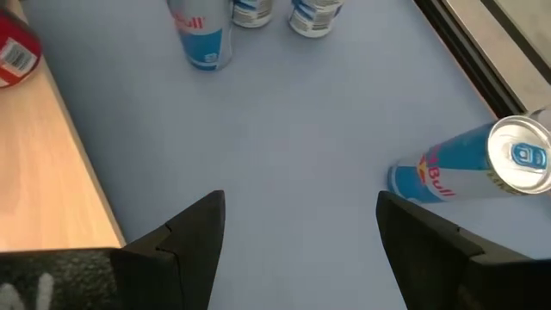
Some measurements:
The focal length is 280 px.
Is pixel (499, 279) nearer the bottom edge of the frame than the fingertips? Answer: yes
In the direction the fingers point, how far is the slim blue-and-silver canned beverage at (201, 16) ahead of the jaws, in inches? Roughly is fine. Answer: about 6 inches
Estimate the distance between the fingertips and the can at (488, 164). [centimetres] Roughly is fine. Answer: about 14 centimetres
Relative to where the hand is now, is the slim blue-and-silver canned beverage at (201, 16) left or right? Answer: left
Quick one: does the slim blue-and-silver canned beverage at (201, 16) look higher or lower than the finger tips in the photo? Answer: higher
